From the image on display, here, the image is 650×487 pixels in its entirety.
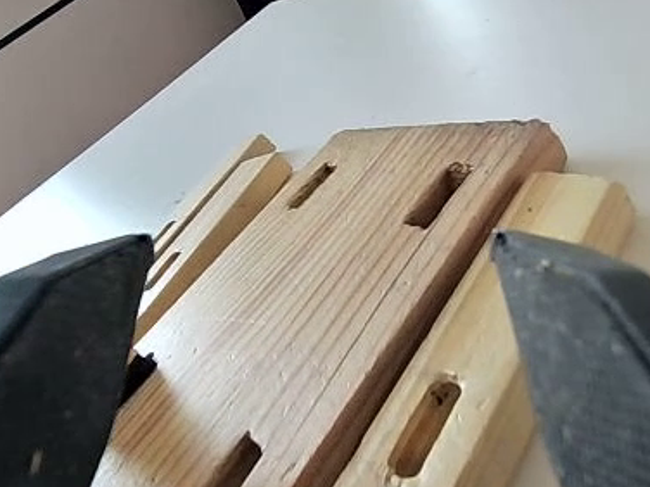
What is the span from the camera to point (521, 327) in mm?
90

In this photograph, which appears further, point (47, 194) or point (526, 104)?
point (47, 194)

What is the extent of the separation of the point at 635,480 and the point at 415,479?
0.076 meters

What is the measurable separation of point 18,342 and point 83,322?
13mm

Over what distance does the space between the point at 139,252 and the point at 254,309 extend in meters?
0.115

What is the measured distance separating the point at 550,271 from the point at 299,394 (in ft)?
0.342

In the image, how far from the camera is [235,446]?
16.2 cm

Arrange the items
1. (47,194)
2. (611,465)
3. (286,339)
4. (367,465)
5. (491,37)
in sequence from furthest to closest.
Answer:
(47,194) > (491,37) > (286,339) > (367,465) > (611,465)

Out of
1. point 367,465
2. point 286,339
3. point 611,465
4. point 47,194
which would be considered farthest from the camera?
point 47,194

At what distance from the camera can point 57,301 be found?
0.243 feet

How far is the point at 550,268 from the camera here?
7.8 cm

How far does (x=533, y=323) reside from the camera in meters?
0.085

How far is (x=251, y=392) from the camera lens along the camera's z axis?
0.177 meters

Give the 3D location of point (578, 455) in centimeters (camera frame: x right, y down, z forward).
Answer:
(3.5, 2.9, 7.3)

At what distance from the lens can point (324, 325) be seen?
18.1 centimetres

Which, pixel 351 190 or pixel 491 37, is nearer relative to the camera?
pixel 351 190

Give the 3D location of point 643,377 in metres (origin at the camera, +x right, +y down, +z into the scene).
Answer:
(0.035, 0.015, 0.058)

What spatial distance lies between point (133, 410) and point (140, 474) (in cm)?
3.4

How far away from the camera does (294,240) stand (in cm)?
23.2

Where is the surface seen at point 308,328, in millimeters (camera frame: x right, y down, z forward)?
(-6, 30, 185)

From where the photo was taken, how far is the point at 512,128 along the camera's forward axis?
0.198 meters

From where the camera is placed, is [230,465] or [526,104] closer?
[230,465]

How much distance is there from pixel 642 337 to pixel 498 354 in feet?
0.270
